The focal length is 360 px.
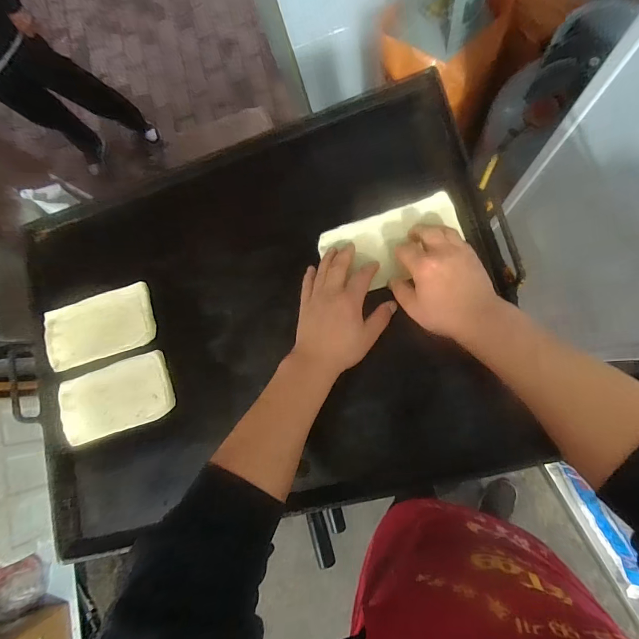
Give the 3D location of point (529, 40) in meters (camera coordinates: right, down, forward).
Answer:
(0.575, -0.757, 0.957)

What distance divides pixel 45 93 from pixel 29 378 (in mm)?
1924

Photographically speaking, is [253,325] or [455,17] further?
[455,17]

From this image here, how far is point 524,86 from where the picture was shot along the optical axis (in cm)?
84.6

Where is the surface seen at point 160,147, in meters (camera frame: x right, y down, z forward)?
(-0.971, -1.051, 2.284)

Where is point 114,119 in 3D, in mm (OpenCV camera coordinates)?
(-1134, -1113, 2087)

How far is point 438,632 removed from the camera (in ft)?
0.90

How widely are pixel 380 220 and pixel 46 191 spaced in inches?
48.65

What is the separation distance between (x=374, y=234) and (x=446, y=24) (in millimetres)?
761

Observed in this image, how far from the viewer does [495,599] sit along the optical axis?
309 millimetres

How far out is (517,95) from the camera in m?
0.86

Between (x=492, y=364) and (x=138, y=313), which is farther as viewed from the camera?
(x=138, y=313)

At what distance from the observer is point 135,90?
7.701 feet

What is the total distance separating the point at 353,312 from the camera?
1.285 ft

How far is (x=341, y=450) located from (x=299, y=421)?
13.0 centimetres

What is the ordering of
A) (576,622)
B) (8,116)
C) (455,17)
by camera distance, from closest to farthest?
(576,622) → (455,17) → (8,116)

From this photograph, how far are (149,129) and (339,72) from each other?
1.48 meters

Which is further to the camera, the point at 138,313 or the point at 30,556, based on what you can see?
the point at 30,556

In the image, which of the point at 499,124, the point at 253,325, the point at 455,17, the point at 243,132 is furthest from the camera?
the point at 243,132

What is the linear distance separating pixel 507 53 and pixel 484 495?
4.641 ft

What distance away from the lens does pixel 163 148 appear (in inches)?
88.51

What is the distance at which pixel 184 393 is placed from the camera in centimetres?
51.8

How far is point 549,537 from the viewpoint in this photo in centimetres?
113.7
